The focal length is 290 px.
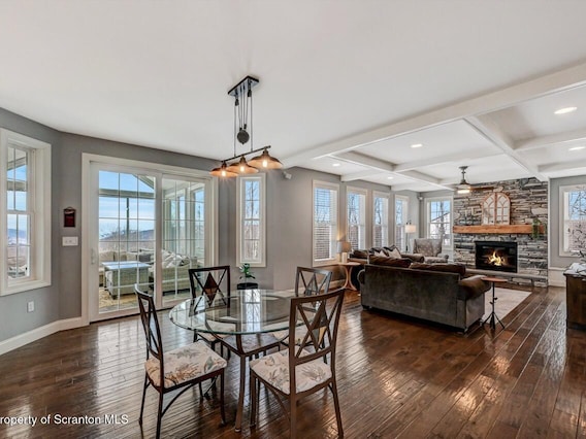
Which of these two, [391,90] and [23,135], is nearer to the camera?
[391,90]

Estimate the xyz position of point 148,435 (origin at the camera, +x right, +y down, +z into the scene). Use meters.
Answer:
(-0.98, 1.45, 1.91)

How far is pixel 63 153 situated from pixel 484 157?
6.50 meters

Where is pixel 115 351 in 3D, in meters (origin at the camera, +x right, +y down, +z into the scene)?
(-1.99, 1.48, 3.15)

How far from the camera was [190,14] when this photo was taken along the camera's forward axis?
5.83ft

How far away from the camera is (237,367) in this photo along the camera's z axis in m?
2.88

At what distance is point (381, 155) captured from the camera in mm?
5472

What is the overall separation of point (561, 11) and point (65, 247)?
542 cm

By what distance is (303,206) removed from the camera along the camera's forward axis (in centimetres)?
628

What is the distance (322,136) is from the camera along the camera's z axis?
4.20 meters

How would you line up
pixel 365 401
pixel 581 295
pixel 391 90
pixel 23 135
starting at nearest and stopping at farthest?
pixel 365 401, pixel 391 90, pixel 23 135, pixel 581 295

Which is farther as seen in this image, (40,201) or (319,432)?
(40,201)

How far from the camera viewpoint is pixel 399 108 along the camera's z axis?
128 inches

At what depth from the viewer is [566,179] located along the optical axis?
7.17 metres

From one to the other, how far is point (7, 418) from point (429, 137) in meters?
5.48

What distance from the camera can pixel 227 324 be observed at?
219 cm

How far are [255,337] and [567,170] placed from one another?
7093 millimetres

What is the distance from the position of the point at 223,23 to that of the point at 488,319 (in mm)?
5073

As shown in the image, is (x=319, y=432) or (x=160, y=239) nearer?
(x=319, y=432)

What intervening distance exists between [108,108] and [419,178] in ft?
21.3

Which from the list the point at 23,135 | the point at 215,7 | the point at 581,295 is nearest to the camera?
the point at 215,7

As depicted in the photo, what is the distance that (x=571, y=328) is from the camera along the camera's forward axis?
4.17 meters

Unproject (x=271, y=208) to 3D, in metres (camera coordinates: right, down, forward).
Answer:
(-0.42, -0.21, 5.64)
